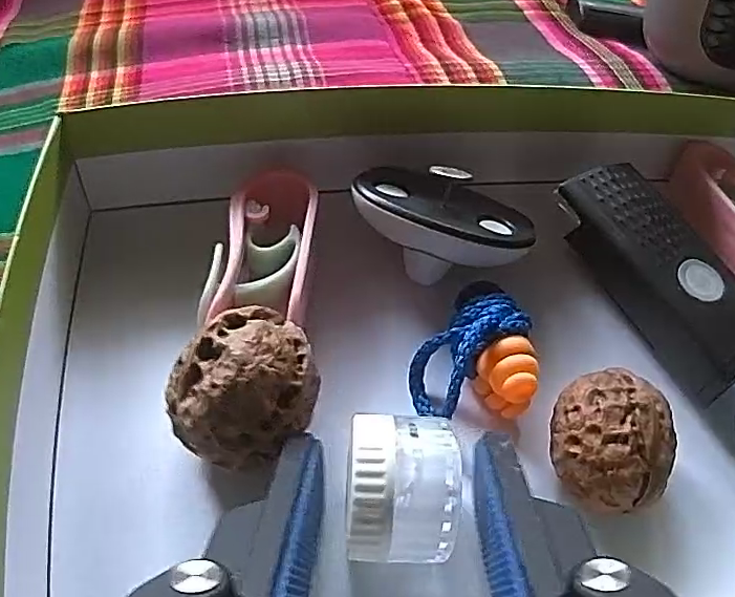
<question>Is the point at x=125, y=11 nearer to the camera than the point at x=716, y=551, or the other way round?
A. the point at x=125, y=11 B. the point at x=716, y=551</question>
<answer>B. the point at x=716, y=551</answer>
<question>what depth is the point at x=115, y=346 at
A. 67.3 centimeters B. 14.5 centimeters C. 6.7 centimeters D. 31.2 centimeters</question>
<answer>B. 14.5 centimeters</answer>
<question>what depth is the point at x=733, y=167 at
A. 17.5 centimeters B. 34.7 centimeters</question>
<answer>A. 17.5 centimeters</answer>
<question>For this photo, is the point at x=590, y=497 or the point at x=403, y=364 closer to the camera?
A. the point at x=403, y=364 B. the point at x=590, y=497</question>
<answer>B. the point at x=590, y=497</answer>
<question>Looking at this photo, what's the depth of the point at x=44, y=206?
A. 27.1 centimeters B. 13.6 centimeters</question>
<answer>B. 13.6 centimeters</answer>
